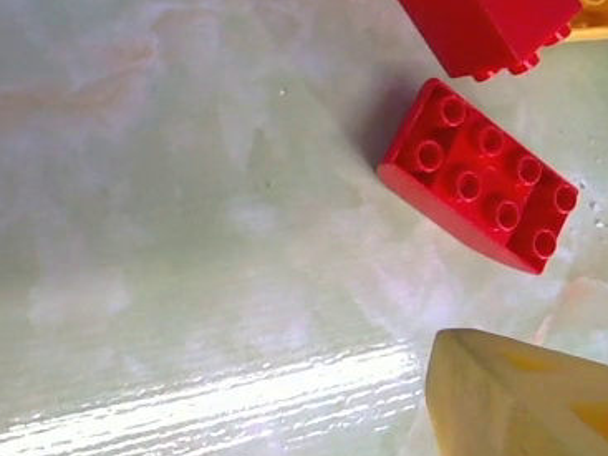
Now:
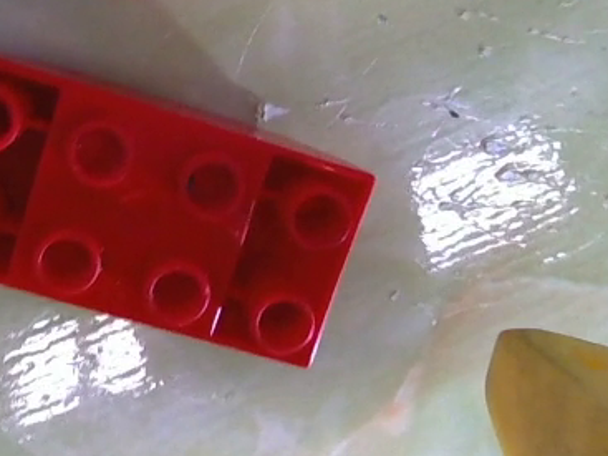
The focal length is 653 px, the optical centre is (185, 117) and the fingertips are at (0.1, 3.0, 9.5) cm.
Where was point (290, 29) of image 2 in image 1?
[524, 122]
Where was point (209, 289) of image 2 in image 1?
[519, 217]
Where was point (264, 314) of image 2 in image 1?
[537, 236]
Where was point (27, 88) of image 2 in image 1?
[465, 104]
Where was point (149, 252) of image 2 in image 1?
[498, 193]
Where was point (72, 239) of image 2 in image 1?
[473, 175]
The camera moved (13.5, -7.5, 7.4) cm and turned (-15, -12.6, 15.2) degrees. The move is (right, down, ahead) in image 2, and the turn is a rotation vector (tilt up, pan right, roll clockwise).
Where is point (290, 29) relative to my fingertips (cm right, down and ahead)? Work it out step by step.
Match in image 1: (524, 122)
Lens distortion: small
Corrected for the turn = (524, 122) rotated by (15, 12.6, -15.2) degrees = (721, -198)
Disparity in x = 721 - 290 = 431 px
Pixels from centre = 721 - 185 = 536 px
Depth = (focal length · move right - pixels from centre · move ahead) / disparity = (653 · 13.5 - 536 · 7.4) / 431 = (8815.5 - 3966.4) / 431 = 4849.1 / 431 = 11.3 cm
Right of the camera = (x - centre x) · depth / focal length = (290 - 185) · 11.3 / 653 = 1.8 cm
Down from the camera = (y - centre y) · depth / focal length = (29 - 117) · 11.3 / 653 = -1.5 cm
Offset = (right, down, depth) - fingertips = (1.8, -1.5, 11.3) - (0.1, 3.0, 9.5) = (1.7, -4.5, 1.8) cm
Between the fingers? no
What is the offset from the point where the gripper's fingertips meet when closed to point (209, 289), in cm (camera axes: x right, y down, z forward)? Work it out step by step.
Match in image 1: (519, 217)
Lens distortion: small
Corrected for the turn = (519, 217) rotated by (15, 12.6, -15.2) degrees = (726, -80)
Disparity in x = 726 - 209 = 517 px
Pixels from centre = 726 - 185 = 541 px
Depth = (focal length · move right - pixels from centre · move ahead) / disparity = (653 · 13.5 - 541 · 7.4) / 517 = (8815.5 - 4003.4) / 517 = 4812.1 / 517 = 9.3 cm
Right of the camera = (x - centre x) · depth / focal length = (209 - 185) · 9.3 / 653 = 0.3 cm
Down from the camera = (y - centre y) · depth / focal length = (289 - 117) · 9.3 / 653 = 2.4 cm
Offset = (right, down, depth) - fingertips = (0.3, 2.4, 9.3) - (0.1, 3.0, 9.5) = (0.2, -0.6, -0.2) cm
Between the fingers? yes
